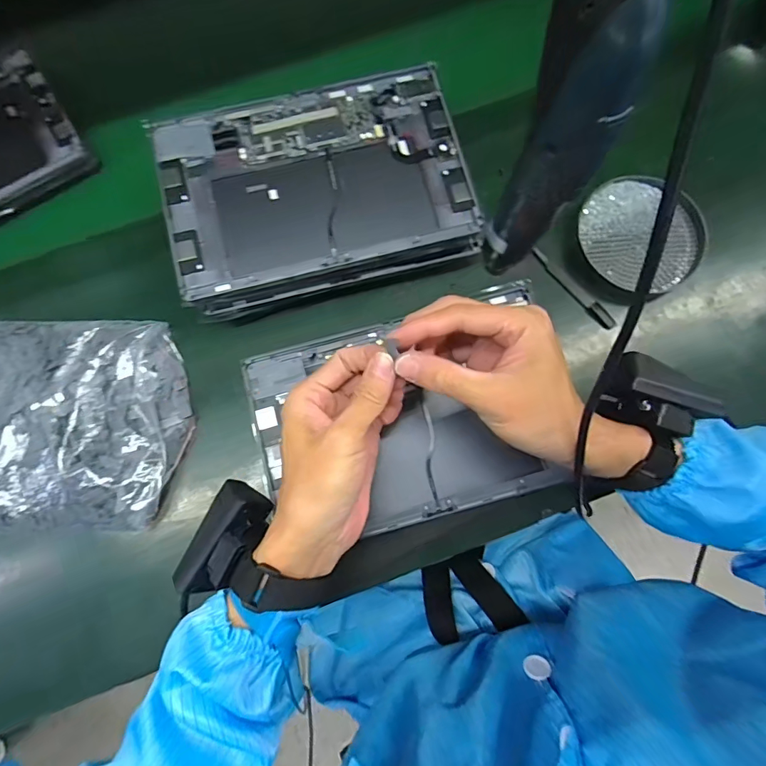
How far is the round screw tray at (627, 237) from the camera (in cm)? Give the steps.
Endpoints: (571, 240), (707, 240)
Actual size ~ 12.5 cm
Size in the image = 707 - 571 = 136 px
Focal length ~ 440 px
Depth = focal length * actual size / size in the image = 440 * 12.5 / 136 = 40.4 cm
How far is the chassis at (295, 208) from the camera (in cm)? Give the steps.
Endpoints: (166, 231), (467, 165)
Actual size ~ 27.3 cm
Size in the image = sqrt((467 - 166)**2 + (231 - 165)**2) = 308 px
Depth = focal length * actual size / size in the image = 440 * 27.3 / 308 = 39.0 cm
